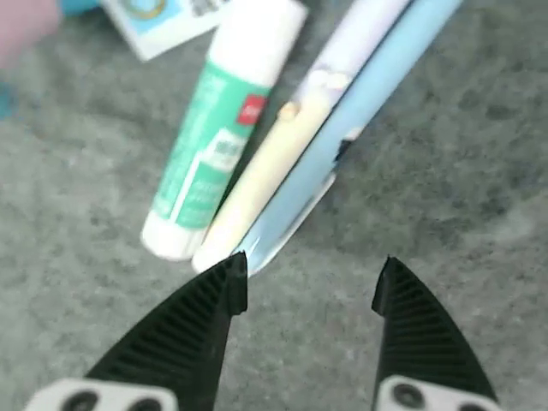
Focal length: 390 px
The range from the camera to the green-and-white glue stick at (227, 128) is 11.5 cm.
Between the green-and-white glue stick at (227, 128) and point (384, 124), the distance is 5.3 cm.
The picture puts point (304, 87) at a depth of 12.2 cm.
The camera is separated from point (495, 85) by 12.5 cm.
From where the picture was taken, point (386, 37) is about 11.5 cm away.
Looking through the camera, point (28, 230) is about 14.8 cm away.
In camera coordinates, point (384, 124) has a depth of 13.0 cm.
distance from point (15, 92) to point (304, 87) is roughly 9.6 cm
